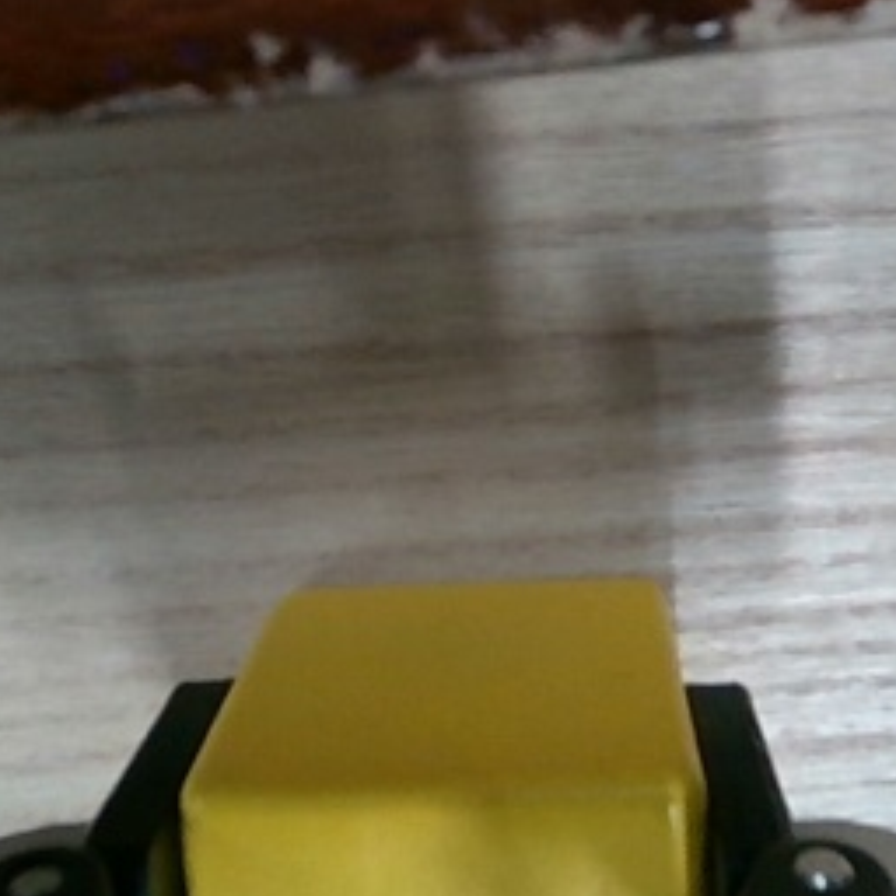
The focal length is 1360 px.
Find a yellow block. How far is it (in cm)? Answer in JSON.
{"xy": [439, 827], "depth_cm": 12.4}
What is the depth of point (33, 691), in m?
0.172
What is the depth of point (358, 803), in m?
0.125
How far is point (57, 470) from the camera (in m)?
0.168
